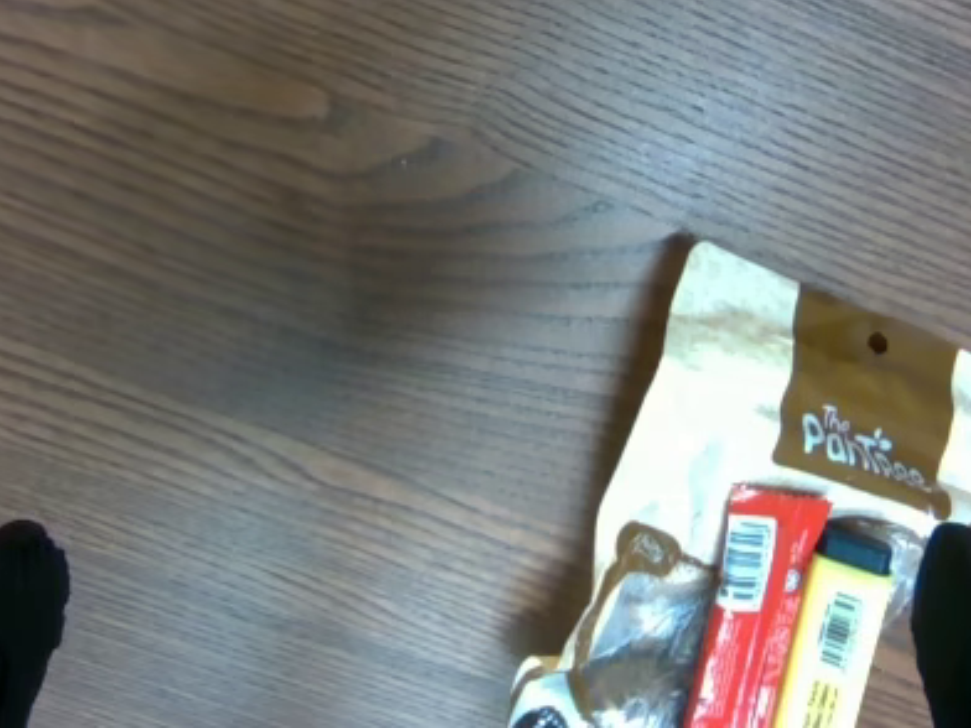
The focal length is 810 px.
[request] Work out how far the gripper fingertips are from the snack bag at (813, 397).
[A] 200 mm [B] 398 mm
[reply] A
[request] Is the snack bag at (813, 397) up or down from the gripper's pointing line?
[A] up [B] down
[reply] B
